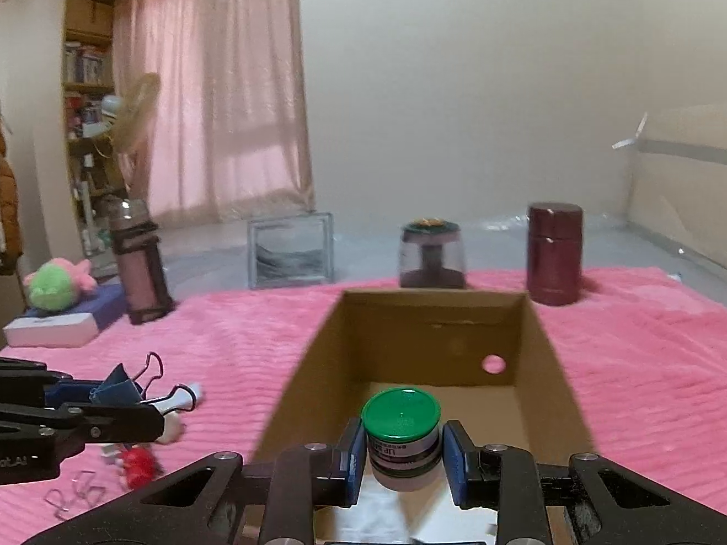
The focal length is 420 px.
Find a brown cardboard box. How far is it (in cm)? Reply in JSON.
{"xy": [431, 341], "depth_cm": 49.4}
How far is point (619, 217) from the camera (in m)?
1.476
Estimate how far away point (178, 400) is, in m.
0.515
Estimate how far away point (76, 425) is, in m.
0.129
